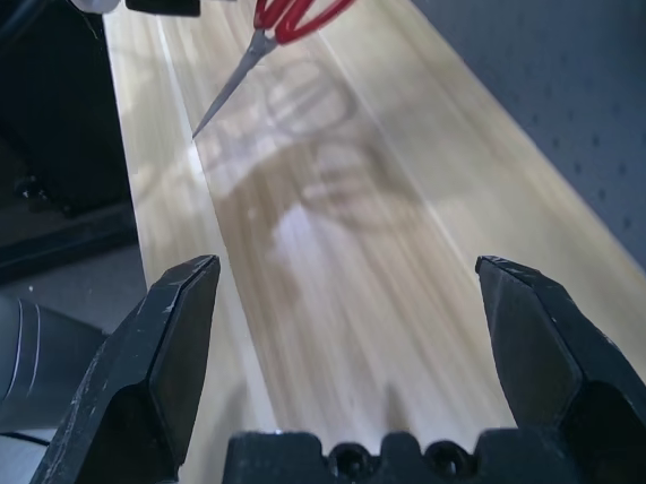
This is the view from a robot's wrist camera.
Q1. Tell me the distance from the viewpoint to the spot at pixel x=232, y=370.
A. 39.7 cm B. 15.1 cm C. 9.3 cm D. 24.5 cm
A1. D. 24.5 cm

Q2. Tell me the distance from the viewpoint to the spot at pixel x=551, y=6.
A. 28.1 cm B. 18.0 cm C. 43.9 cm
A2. A. 28.1 cm

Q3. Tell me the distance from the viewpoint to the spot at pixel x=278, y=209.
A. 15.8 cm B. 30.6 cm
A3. B. 30.6 cm

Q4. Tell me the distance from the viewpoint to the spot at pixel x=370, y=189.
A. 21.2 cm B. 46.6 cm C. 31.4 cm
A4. C. 31.4 cm

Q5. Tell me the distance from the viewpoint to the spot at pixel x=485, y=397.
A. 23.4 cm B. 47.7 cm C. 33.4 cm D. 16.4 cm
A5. A. 23.4 cm

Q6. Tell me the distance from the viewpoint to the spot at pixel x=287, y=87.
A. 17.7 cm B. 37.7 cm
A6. B. 37.7 cm

